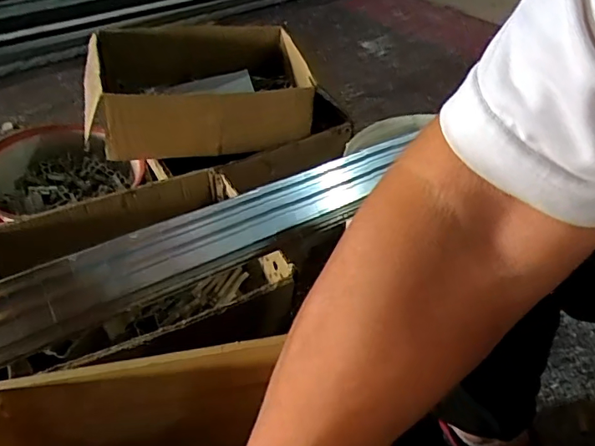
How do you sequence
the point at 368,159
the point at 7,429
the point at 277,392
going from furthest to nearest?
1. the point at 368,159
2. the point at 7,429
3. the point at 277,392

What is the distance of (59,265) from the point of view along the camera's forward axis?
1.441 feet

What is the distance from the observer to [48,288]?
1.415 feet

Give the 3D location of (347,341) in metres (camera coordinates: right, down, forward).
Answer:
(0.023, 0.054, 0.228)

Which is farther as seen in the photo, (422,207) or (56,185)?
(56,185)

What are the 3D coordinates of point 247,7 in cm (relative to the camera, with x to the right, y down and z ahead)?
(-21.5, -93.4, 217.1)

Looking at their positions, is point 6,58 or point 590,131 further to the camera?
point 6,58

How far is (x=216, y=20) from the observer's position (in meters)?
2.155

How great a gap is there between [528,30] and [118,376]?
321mm

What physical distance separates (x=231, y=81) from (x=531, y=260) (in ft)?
3.050

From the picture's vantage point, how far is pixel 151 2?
6.557 ft

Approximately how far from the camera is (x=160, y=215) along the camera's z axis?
2.741 ft

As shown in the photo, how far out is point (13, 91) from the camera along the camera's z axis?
1.683 meters

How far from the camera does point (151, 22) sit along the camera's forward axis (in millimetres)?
2040

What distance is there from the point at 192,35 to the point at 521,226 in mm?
966

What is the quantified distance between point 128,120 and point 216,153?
0.163 meters

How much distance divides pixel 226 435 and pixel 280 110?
620 millimetres

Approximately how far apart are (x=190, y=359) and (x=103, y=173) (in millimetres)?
755

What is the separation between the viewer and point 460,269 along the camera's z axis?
8.58 inches

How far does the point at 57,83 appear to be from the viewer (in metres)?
1.673

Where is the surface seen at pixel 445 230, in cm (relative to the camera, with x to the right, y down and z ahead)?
(6.4, 0.3, 21.5)

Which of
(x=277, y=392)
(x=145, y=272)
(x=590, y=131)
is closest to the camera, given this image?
(x=590, y=131)

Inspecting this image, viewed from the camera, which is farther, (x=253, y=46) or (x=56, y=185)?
(x=253, y=46)
